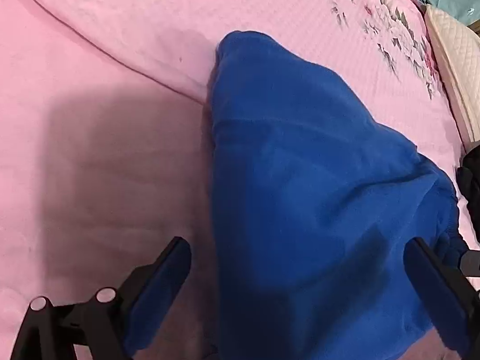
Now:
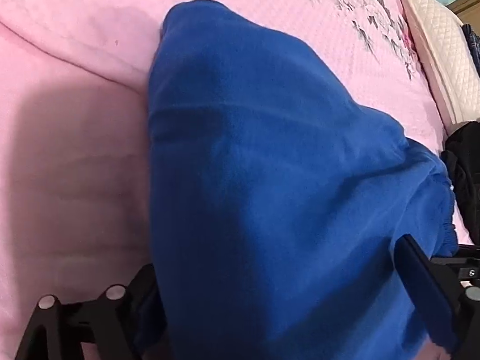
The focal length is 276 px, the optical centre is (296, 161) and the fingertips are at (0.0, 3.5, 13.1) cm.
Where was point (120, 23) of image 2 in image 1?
[183, 44]
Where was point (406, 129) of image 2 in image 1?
[420, 145]
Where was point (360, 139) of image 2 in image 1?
[375, 152]
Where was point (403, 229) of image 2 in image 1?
[412, 232]
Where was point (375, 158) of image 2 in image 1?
[386, 169]
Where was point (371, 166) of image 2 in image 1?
[382, 175]
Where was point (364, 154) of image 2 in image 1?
[377, 164]
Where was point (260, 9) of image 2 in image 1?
[297, 34]
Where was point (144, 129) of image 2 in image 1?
[206, 132]
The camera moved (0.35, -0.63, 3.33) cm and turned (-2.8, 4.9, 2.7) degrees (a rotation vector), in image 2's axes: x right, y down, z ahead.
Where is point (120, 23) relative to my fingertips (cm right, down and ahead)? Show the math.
Same point in image 1: (183, 44)
Lens distortion: too large to triangulate
Depth ≈ 11.1 cm
Right of the camera ≈ -9.4 cm
Down from the camera ≈ -7.3 cm
Offset = (right, down, depth) − fingertips = (-9.4, -7.3, 11.1) − (0.0, 3.5, 13.1) = (-9.4, -10.8, -2.0) cm
Between the fingers? no
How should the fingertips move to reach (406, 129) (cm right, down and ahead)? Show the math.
Same point in image 1: (420, 145)
Lens distortion: too large to triangulate
Depth ≈ 33.2 cm
Right of the camera ≈ 14.1 cm
Down from the camera ≈ -4.2 cm
Offset = (right, down, depth) − fingertips = (14.1, -4.2, 33.2) − (0.0, 3.5, 13.1) = (14.1, -7.7, 20.1) cm
Between the fingers? no
